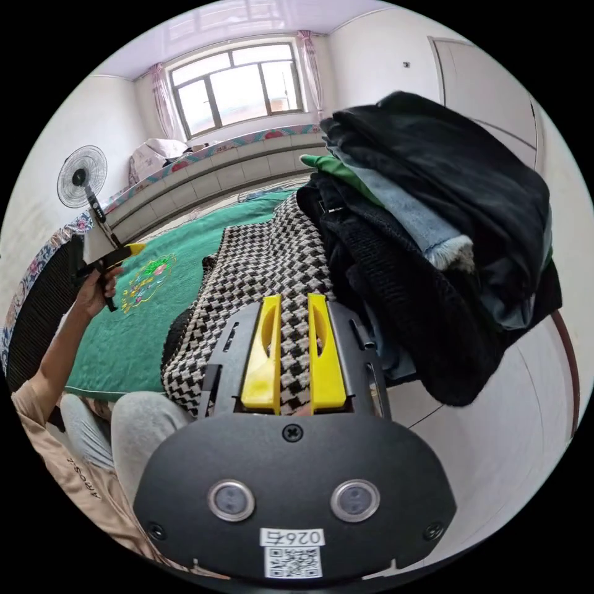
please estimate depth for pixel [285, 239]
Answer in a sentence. In this image, the depth of pixel [285, 239] is roughly 0.395 m.
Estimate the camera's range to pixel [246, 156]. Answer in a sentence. Pixel [246, 156] has a depth from the camera of 1.238 m.
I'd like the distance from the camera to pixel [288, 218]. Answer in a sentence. The range from the camera to pixel [288, 218] is 0.407 m.
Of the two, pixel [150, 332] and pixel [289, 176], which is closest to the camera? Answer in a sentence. Between pixel [150, 332] and pixel [289, 176], the one closer to the camera is pixel [150, 332].
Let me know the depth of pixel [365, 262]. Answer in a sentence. The distance from the camera to pixel [365, 262] comes out to 0.184 m.
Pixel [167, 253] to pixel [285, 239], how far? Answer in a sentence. distance from pixel [167, 253] to pixel [285, 239] is roughly 0.600 m
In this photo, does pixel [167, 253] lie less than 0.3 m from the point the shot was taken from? No
